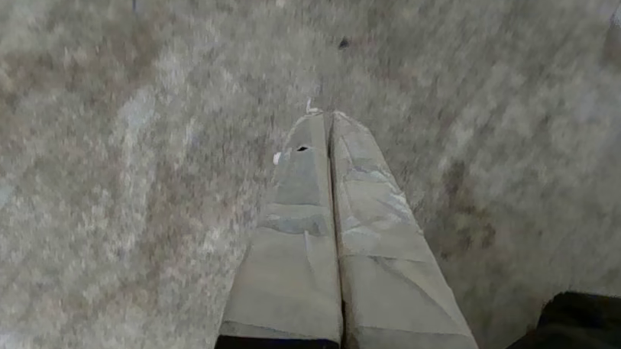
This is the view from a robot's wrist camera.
A string stretched from pixel <221, 64> to pixel <514, 255> would measure 0.416 m.
The photo places pixel <482, 32> at a depth of 0.598 m.
A string stretched from pixel <606, 22> to pixel <482, 32> would measure 0.152 m.
The distance from the camera to pixel <511, 286> is 0.610 m.
Pixel <606, 22> is at a depth of 0.608 m.
By my estimate, pixel <165, 289> is 0.580 m from the camera.
In this image, the depth of pixel <221, 64> is roughly 0.578 m.
